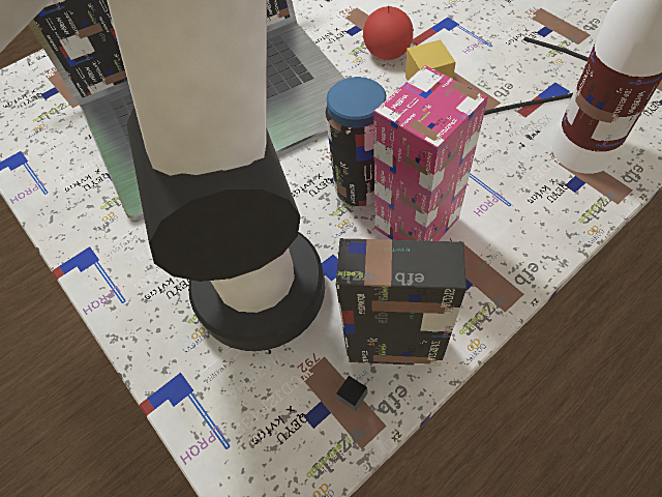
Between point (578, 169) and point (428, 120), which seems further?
point (578, 169)

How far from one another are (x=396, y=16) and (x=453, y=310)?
47.7 centimetres

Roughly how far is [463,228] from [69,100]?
0.58m

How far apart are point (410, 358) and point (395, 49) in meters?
0.44

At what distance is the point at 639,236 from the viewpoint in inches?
57.39

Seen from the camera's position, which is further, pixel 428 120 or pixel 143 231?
pixel 143 231

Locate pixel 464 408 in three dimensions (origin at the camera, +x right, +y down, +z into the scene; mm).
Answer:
(334, 398, 1254)

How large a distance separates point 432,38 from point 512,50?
119 mm

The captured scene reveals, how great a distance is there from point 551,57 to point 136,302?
651 millimetres

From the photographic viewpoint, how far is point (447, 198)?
514mm

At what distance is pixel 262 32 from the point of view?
0.936 feet

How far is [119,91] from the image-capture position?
737 millimetres

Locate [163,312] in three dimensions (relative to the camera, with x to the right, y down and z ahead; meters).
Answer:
(-0.181, 0.069, 0.566)

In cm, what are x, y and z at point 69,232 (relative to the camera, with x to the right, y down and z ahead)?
(-31.4, -1.9, 63.2)

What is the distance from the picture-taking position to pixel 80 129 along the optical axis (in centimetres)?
72.0

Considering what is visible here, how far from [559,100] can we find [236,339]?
1.730 ft

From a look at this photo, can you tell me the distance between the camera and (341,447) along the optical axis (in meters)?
0.48

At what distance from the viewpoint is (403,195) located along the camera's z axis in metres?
0.50

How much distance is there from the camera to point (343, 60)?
0.76m

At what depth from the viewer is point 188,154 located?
0.32 metres
